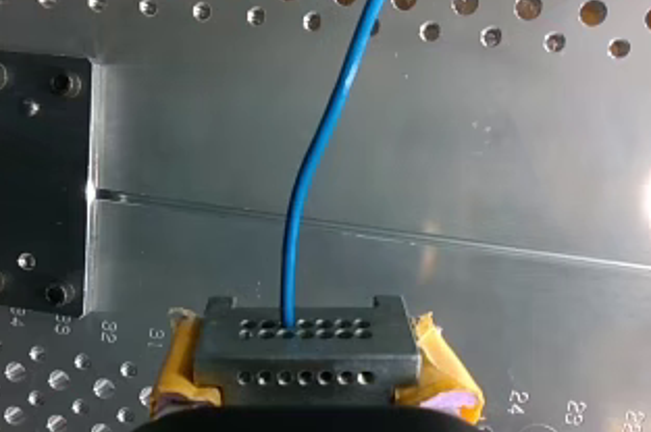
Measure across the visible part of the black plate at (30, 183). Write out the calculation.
Actual size ≈ 9.8 cm
Edge pixels: (24, 308), (33, 55)
Apparent size = √((33 - 24)² + (308 - 55)²) = 253 px
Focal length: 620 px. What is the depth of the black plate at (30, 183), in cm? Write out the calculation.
Distance = focal length × actual size / apparent size = 620 × 9.8 / 253 = 24.0 cm
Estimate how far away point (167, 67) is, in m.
0.23
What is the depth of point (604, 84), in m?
0.20
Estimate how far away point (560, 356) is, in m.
0.22
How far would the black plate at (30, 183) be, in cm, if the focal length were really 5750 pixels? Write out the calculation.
Distance = focal length × actual size / apparent size = 5750 × 9.8 / 253 = 222.7 cm
